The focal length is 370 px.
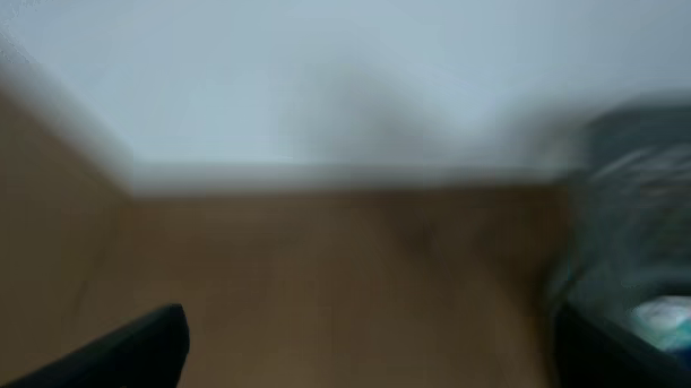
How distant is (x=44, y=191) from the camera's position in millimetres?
522

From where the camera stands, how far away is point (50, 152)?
531 millimetres

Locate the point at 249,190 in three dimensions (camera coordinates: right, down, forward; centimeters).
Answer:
(-16.7, -0.6, 64.1)

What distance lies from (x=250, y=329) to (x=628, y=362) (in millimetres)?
507

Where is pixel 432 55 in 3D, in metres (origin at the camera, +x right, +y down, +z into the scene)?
(0.095, -0.151, 0.400)

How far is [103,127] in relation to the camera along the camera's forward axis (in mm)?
566

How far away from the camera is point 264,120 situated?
51.7 cm

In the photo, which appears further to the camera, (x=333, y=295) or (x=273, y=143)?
(x=273, y=143)

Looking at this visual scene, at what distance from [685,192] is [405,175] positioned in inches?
13.53

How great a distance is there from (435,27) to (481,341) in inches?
14.56

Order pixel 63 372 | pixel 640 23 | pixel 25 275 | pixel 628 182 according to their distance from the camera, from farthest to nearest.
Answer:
pixel 25 275, pixel 640 23, pixel 628 182, pixel 63 372

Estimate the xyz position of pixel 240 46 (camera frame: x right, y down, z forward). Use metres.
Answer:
(-0.119, -0.166, 0.417)

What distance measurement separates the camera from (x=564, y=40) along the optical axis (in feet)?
1.201

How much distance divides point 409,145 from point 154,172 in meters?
0.458

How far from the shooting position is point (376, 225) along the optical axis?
56.2cm

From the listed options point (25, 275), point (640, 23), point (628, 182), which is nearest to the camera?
point (628, 182)

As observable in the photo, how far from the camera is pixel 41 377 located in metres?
0.062

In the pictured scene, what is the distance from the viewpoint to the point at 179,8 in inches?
15.15

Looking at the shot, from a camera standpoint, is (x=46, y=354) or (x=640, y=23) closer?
(x=640, y=23)

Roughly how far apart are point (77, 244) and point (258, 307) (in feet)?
1.007

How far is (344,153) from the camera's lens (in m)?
0.561

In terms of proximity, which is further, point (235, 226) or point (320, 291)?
point (235, 226)

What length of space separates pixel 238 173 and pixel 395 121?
0.979 feet
